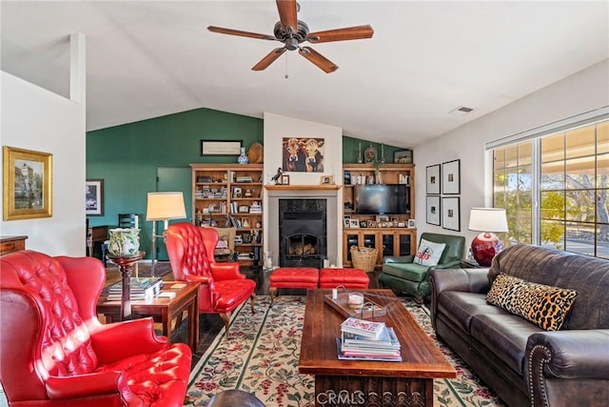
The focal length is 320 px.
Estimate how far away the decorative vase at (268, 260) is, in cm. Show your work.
Edges: (269, 252), (267, 271)
True size ~ 36.6 cm
Size in the image = sqrt((269 - 267)**2 + (271 - 252)**2) = 19 px
Distance = focal length * true size / size in the image = 320 * 36.6 / 19 = 616.4 cm
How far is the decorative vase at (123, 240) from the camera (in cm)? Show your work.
Edges: (107, 243), (140, 243)
True size ~ 21.6 cm
Size in the image = 140 - 107 = 33 px
Distance = focal length * true size / size in the image = 320 * 21.6 / 33 = 209.5 cm
